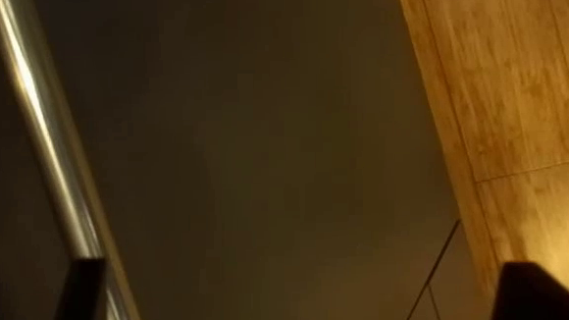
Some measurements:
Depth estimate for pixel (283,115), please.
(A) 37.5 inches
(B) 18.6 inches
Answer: B
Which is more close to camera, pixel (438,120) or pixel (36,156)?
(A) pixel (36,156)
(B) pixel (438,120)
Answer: A
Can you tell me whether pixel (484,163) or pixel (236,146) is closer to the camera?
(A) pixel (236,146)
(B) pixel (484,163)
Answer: A
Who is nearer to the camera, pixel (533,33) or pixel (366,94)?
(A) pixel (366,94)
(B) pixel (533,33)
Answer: A
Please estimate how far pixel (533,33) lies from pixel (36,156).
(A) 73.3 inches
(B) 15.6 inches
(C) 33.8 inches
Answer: C
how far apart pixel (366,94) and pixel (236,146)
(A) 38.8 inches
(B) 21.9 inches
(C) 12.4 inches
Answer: C
